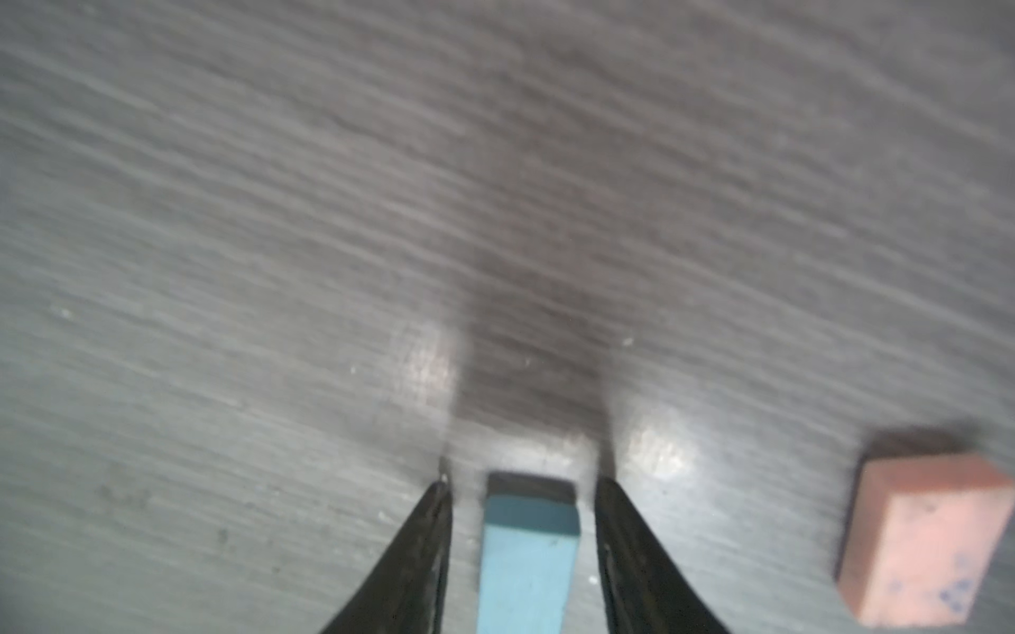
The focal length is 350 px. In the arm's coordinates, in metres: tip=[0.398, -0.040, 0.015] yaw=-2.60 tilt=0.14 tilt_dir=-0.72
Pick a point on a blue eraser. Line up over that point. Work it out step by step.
Blue eraser: at (530, 527)
Where the gripper would land: (517, 505)
Error right in the image ≈ 0.004 m
Error up in the image ≈ 0.000 m
Image right, in the arm's axes = (cos(yaw), sin(yaw)) = (cos(-2.60), sin(-2.60)) = (-0.857, -0.516)
Image up, in the arm's axes = (-sin(yaw), cos(yaw)) = (0.516, -0.857)
Move = error right × image right + error up × image up = 0.004 × (-0.857, -0.516) + 0.000 × (0.516, -0.857) = (-0.003, -0.002) m
New position = tip + move = (0.398, -0.040) + (-0.003, -0.002) = (0.395, -0.042) m
Length of the move = √((-0.003)² + (-0.002)²) = 0.004 m
Lined up before moving (within 0.02 m)? 0.004 < 0.02, so yes
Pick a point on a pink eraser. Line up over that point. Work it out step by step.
Pink eraser: at (932, 509)
Where the gripper would land: (517, 505)
Error right in the image ≈ 0.092 m
Error up in the image ≈ 0.013 m
Image right, in the arm's axes = (cos(yaw), sin(yaw)) = (cos(-2.60), sin(-2.60)) = (-0.857, -0.516)
Image up, in the arm's axes = (-sin(yaw), cos(yaw)) = (0.516, -0.857)
Move = error right × image right + error up × image up = 0.092 × (-0.857, -0.516) + 0.013 × (0.516, -0.857) = (-0.072, -0.059) m
New position = tip + move = (0.398, -0.040) + (-0.072, -0.059) = (0.326, -0.099) m
Length of the move = √((-0.072)² + (-0.059)²) = 0.093 m
Lined up before moving (within 0.02 m)? 0.093 ≥ 0.02, so no
